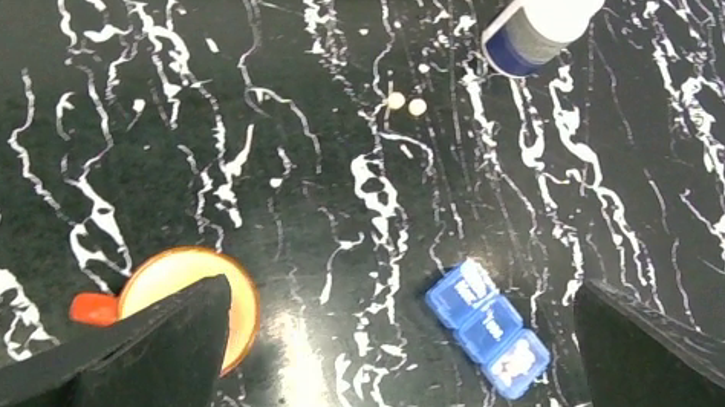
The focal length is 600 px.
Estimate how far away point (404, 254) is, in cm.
38.5
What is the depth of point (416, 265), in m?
0.39
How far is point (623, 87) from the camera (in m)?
0.48
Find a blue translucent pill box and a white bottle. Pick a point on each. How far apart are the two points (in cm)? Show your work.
Blue translucent pill box: pixel (484, 322), depth ≈ 36.9 cm
White bottle: pixel (557, 2), depth ≈ 37.5 cm
Gap across the image ≈ 20.6 cm
Depth gap = 37.5 − 36.9 = 0.6 cm
Distance = √(gap across the image² + depth gap²) = √(20.6² + 0.6²) = 20.6 cm
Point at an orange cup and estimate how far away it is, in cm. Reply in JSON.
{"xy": [170, 270], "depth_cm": 28.0}
